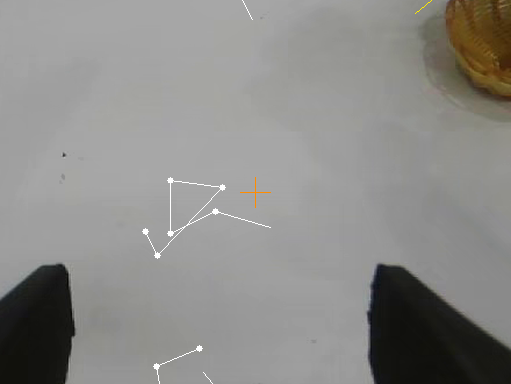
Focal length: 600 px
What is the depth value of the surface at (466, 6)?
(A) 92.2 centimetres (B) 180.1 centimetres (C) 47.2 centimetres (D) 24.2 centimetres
C

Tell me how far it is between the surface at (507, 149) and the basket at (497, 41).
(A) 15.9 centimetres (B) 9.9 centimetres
B

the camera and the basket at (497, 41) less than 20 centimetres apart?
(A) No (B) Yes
A

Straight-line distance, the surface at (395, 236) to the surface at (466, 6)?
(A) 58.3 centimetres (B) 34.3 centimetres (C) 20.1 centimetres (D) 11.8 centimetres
C

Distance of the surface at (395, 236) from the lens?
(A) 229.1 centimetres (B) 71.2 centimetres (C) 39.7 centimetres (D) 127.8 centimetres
C

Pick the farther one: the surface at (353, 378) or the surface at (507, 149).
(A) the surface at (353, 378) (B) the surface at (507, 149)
B

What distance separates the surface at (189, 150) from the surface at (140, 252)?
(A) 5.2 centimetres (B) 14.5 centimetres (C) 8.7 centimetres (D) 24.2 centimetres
C

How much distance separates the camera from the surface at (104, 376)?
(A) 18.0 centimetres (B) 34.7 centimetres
B

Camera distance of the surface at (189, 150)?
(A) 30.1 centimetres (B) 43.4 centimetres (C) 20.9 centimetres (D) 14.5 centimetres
B

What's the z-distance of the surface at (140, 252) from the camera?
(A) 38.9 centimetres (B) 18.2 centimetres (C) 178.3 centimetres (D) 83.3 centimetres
A

